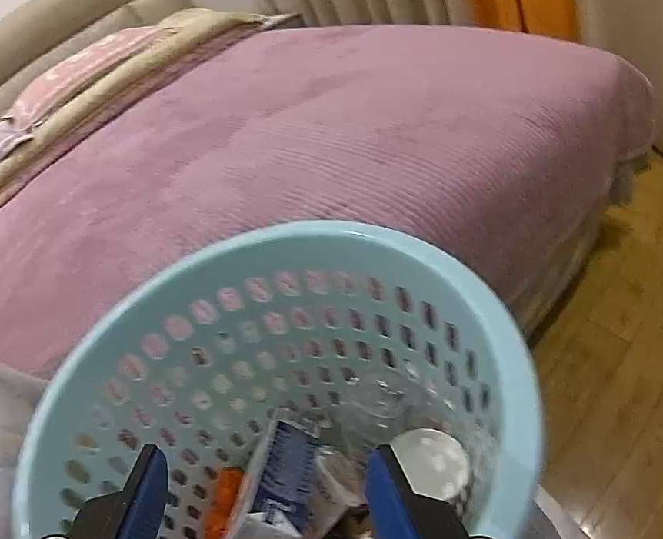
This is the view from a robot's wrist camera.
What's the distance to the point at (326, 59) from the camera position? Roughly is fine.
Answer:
44 in, roughly.
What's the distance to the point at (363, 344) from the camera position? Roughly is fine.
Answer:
12 in, roughly.
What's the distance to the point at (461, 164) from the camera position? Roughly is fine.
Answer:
24 in, roughly.
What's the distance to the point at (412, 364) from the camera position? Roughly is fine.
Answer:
12 in, roughly.
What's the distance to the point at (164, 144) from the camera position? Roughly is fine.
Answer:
40 in, roughly.
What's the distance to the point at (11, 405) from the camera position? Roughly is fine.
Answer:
10 in, roughly.
